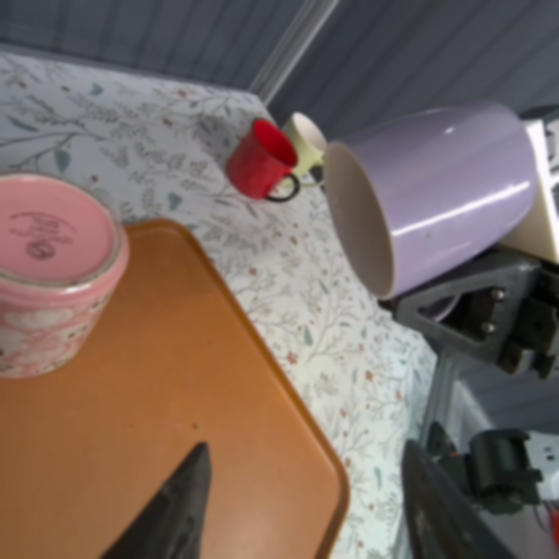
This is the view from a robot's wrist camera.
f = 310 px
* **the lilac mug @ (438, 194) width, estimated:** 2.9 inches
